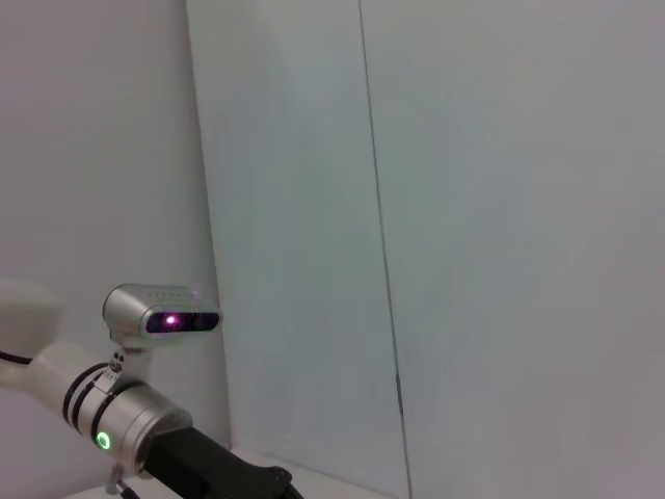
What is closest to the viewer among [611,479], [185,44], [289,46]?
[611,479]

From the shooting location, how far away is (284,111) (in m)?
0.902

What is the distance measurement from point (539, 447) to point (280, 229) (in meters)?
0.474

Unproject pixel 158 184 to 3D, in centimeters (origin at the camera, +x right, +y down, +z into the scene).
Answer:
(-29.7, -10.9, 103.6)

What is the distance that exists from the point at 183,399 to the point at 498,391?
1.870 feet

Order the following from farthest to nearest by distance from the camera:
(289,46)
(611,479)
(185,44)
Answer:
1. (185,44)
2. (289,46)
3. (611,479)

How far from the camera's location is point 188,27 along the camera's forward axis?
1089 millimetres

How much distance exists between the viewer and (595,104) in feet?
1.846

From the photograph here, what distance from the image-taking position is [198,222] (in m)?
1.081

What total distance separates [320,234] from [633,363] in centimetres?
43.4

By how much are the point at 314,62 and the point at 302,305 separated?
336 millimetres

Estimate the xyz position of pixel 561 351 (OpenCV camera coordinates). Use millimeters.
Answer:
(213, 97, 608)

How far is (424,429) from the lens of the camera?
2.463 ft

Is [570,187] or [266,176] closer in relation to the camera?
[570,187]

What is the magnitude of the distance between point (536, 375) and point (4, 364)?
0.493m

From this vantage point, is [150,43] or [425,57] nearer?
[425,57]

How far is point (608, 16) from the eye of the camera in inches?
21.56

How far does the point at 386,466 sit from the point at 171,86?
69.6 centimetres

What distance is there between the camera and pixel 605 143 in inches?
22.02

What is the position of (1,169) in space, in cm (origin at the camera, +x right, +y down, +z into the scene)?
(-46.8, -11.2, 87.9)

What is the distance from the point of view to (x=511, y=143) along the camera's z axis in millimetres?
628

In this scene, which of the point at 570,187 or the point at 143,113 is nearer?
the point at 570,187

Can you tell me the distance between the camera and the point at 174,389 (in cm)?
102.6
